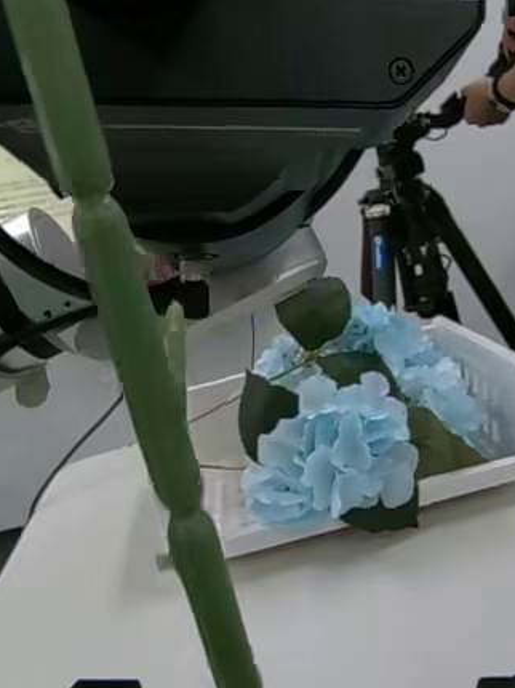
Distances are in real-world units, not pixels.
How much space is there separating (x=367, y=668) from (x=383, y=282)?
739 millimetres

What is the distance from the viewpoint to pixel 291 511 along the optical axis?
542 mm

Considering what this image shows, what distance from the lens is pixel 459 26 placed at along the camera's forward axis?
10.9cm

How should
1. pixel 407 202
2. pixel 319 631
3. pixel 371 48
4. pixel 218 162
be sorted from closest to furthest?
pixel 371 48, pixel 218 162, pixel 319 631, pixel 407 202

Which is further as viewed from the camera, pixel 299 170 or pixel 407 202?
pixel 407 202

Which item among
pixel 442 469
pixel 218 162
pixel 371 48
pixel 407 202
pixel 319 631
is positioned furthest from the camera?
pixel 407 202

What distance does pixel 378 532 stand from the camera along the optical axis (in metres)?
0.569

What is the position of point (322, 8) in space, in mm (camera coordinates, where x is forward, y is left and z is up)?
(111, -11, 58)

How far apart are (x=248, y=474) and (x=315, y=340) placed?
0.193 metres

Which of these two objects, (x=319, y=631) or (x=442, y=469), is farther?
(x=442, y=469)

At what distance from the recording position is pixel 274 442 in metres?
0.531

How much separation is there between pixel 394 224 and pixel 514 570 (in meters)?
0.685

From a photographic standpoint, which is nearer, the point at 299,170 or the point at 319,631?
the point at 299,170

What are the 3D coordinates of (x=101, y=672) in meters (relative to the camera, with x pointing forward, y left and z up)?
(0.485, 0.123, -0.259)

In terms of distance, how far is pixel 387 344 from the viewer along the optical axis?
696mm

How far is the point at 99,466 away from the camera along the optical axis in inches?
36.27

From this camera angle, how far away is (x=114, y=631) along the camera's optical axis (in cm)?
53.1

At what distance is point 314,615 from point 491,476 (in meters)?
0.211

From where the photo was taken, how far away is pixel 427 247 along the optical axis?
1016 mm

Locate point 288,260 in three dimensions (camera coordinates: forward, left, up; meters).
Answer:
(0.272, -0.014, 0.036)

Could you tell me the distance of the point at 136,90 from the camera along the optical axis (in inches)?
4.43

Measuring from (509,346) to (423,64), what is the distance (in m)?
1.158

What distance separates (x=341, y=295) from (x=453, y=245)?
0.493m
